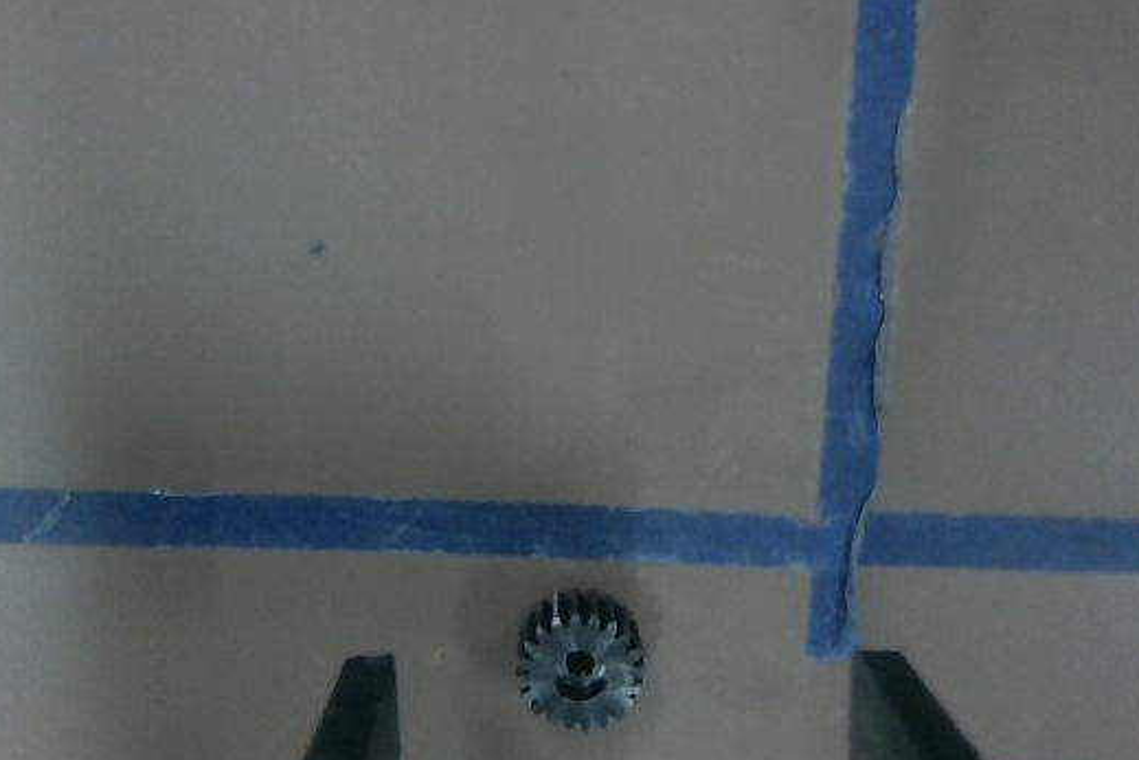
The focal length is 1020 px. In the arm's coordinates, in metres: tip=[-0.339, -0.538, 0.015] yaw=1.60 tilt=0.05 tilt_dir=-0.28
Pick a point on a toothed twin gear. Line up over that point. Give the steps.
Toothed twin gear: at (582, 651)
Going straight down, the gripper lands at: (615, 654)
Error right in the picture: about -0.006 m
Error up in the picture: about 0.000 m
Picture right, in the arm's axes = (cos(yaw), sin(yaw)) = (cos(1.60), sin(1.60)) = (-0.029, 1.000)
Picture up, in the arm's axes = (-sin(yaw), cos(yaw)) = (-1.000, -0.029)
Move = error right * picture right + error up * picture up = -0.006 * (-0.029, 1.000) + 0.000 * (-1.000, -0.029) = (0.000, -0.006) m
Goal = tip + move = (-0.339, -0.538) + (0.000, -0.006) = (-0.339, -0.544) m
Distance to move = sqrt(0.000^2 + (-0.006)^2) = 0.006 m
Lined up before moving (within 0.02 m)? 0.006 < 0.02, so yes
